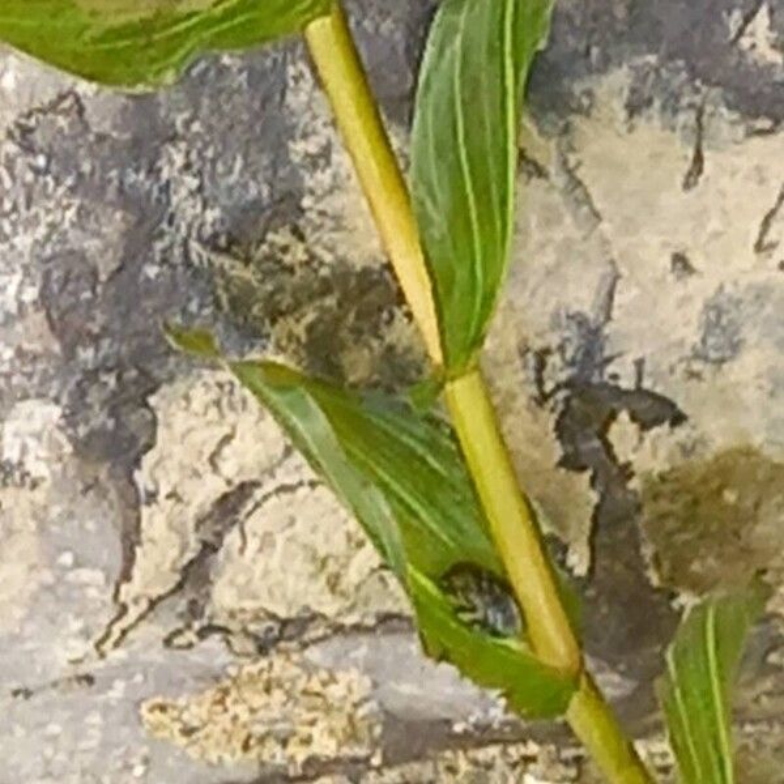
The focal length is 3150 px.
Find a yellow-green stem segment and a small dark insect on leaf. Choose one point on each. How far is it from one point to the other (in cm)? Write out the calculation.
Yellow-green stem segment: at (512, 522), depth ≈ 23.4 cm
Small dark insect on leaf: at (482, 600), depth ≈ 23.9 cm
Offset across the image ≈ 0.6 cm
Depth offset = 23.9 − 23.4 = 0.5 cm
Straight-line distance = √(offset across the image² + depth offset²) = √(0.6² + 0.5²) = 0.8 cm
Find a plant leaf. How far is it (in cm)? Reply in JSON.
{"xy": [408, 516], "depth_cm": 24.2}
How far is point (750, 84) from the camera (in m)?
0.252
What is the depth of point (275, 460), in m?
0.265
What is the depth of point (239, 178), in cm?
25.2
